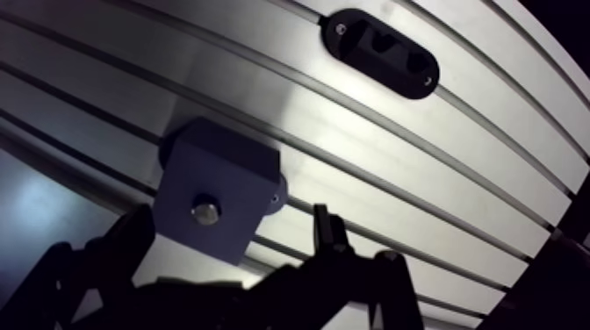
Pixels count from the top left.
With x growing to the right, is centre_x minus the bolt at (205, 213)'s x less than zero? No.
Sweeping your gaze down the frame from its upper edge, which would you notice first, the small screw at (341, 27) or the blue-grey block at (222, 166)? The small screw.
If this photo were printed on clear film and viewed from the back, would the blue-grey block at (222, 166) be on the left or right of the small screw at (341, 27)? Right.
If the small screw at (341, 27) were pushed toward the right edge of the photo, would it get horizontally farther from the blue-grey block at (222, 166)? Yes.
